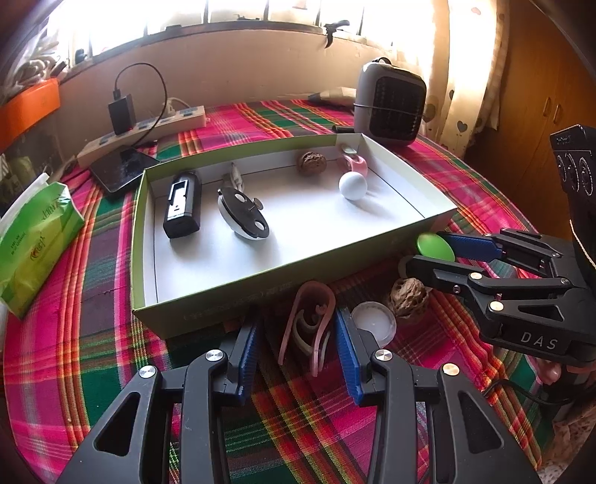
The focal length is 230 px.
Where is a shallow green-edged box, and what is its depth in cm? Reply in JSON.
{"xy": [283, 277], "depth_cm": 11.4}
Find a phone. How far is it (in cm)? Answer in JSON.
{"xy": [125, 168], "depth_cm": 21.5}
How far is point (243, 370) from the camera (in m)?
0.073
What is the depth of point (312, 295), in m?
0.127
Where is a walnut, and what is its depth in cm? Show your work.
Location: (312, 163)
Edge pixels: (297, 167), (326, 159)
Apparent size = sqrt((326 - 297)^2 + (167 - 159)^2) = 30 px
Physical size: about 2.9 cm
Depth = focal length * physical size / apparent size = 230 * 2.9 / 30 = 22.2 cm
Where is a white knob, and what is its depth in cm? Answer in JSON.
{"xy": [352, 186], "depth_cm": 19.2}
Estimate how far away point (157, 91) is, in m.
0.341
